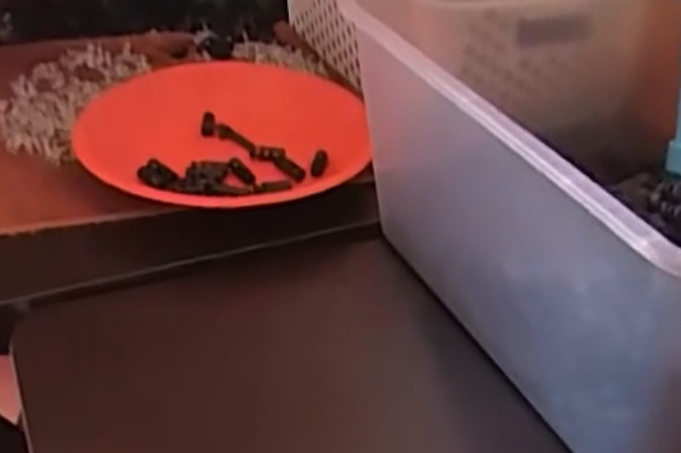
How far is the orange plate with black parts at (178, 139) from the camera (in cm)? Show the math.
Edge pixels: (71, 133), (370, 135)
Actual size ≈ 20.3 cm
Apparent size = √((370 - 71)² + (135 - 133)²) = 299 px
Focal length ≈ 920 px
Distance = focal length · actual size / apparent size = 920 · 20.3 / 299 = 62.5 cm
